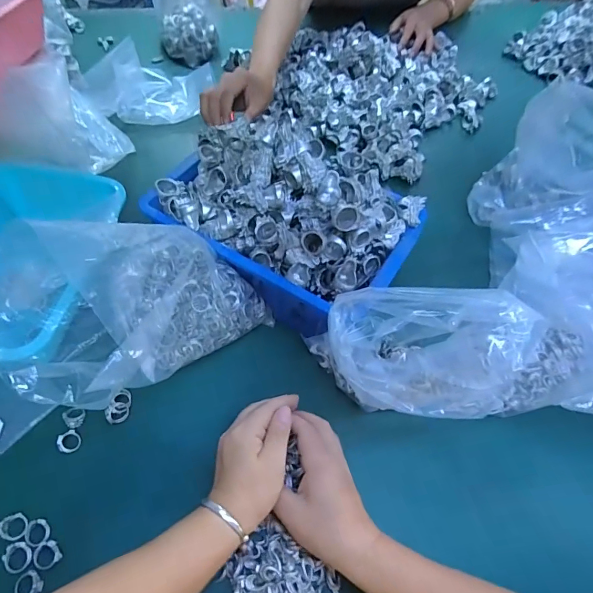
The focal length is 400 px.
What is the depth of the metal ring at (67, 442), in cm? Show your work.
Edges: (56, 441), (82, 441)
Physical size ≈ 2.7 cm
Apparent size = 82 - 56 = 26 px
Depth = focal length * physical size / apparent size = 400 * 2.7 / 26 = 41.5 cm
